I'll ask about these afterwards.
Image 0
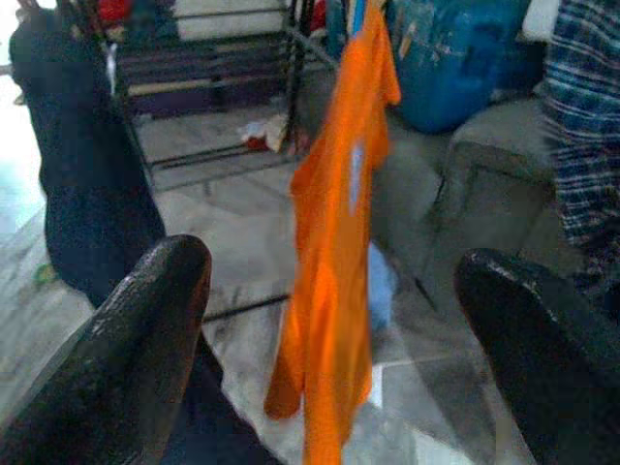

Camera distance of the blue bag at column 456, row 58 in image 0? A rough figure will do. 74 cm.
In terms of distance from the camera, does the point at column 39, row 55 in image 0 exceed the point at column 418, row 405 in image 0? No.
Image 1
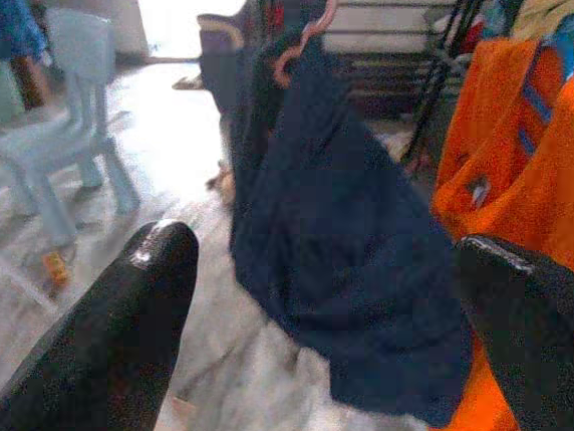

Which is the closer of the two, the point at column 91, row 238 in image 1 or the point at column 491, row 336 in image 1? The point at column 491, row 336 in image 1.
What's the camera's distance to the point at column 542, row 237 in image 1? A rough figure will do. 36 cm.
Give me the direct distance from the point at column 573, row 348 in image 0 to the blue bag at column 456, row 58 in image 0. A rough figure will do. 79 cm.
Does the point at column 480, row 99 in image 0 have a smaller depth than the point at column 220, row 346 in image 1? Yes.
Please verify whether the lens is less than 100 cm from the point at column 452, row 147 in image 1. Yes.
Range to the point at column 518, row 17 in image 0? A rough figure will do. 72 cm.
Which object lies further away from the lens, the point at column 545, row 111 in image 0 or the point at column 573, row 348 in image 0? The point at column 545, row 111 in image 0.
